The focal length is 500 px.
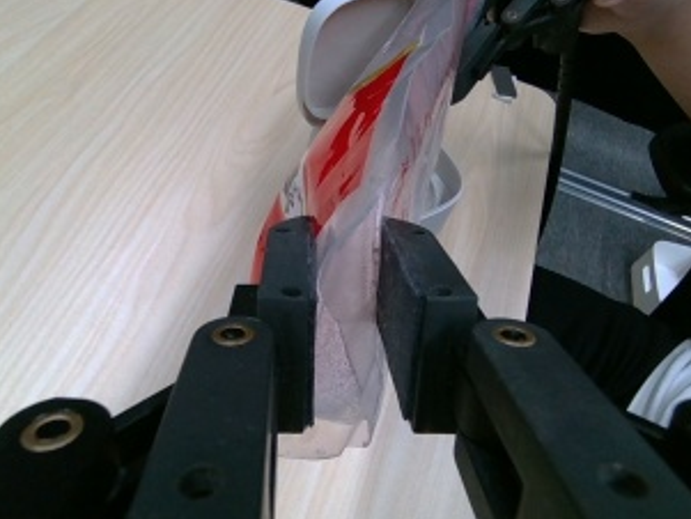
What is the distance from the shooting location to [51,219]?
0.347 m

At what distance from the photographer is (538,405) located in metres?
0.064

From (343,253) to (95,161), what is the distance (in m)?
0.340

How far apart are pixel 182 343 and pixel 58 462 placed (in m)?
0.277

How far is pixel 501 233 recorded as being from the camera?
16.43 inches

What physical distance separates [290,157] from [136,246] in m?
0.146

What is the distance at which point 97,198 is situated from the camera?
0.364 m

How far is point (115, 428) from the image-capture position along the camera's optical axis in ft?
0.220

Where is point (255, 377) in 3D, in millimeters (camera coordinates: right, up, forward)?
(-12, -16, 68)

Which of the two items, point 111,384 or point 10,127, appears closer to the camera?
point 111,384

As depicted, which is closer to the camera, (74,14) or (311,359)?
(311,359)

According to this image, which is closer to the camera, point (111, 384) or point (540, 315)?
point (111, 384)

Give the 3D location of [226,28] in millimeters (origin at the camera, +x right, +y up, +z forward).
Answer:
(-120, 232, 494)

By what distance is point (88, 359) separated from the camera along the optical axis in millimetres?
302

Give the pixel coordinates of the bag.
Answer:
[379,134]

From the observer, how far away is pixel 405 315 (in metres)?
0.091

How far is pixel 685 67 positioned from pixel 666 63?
0.040ft

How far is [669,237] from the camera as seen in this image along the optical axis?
1309 millimetres
